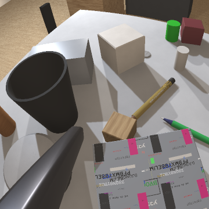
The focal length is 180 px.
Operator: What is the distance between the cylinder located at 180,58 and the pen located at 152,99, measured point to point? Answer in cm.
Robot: Around 8.4 cm
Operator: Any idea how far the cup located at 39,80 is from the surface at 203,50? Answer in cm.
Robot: Around 30.2 cm
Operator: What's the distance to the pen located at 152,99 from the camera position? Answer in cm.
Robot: Around 24.2 cm
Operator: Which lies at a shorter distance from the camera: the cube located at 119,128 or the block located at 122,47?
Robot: The cube
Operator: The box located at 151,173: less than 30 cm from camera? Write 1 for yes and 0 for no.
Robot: 1
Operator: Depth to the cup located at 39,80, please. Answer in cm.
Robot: Around 23.0 cm
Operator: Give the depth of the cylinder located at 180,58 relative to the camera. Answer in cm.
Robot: Around 25.5 cm
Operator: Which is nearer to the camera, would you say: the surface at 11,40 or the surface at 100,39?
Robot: The surface at 100,39
